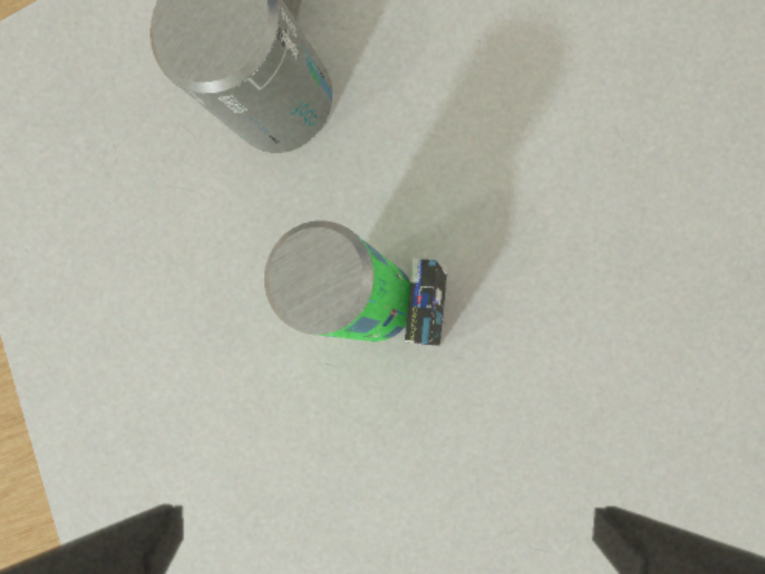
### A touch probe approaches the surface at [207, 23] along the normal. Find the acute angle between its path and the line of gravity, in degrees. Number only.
0

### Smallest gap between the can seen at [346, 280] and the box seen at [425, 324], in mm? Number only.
5

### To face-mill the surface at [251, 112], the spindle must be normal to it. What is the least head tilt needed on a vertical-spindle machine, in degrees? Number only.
90

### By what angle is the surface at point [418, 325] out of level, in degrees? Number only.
0

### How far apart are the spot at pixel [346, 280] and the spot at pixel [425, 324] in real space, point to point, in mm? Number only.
77

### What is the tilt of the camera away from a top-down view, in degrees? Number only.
13

